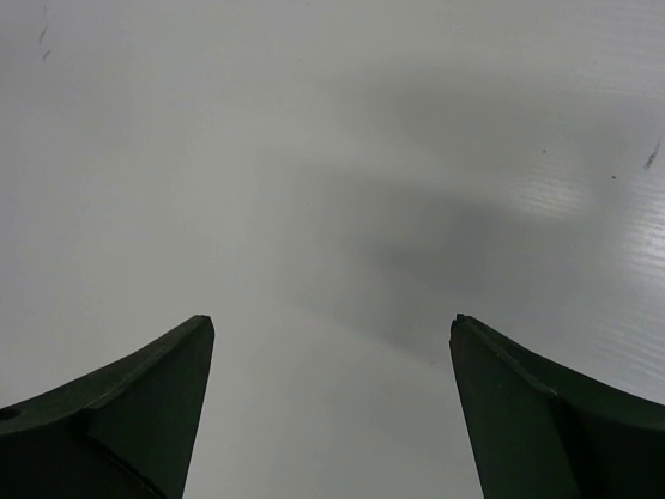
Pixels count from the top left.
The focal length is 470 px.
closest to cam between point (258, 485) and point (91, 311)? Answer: That would be point (258, 485).
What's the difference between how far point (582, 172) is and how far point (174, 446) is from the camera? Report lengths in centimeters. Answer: The gap is 11.5 centimeters.
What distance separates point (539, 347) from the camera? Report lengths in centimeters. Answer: About 24.5 centimeters from the camera.
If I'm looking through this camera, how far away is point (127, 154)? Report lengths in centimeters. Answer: 38.0 centimeters, roughly.
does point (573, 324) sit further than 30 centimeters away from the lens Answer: No
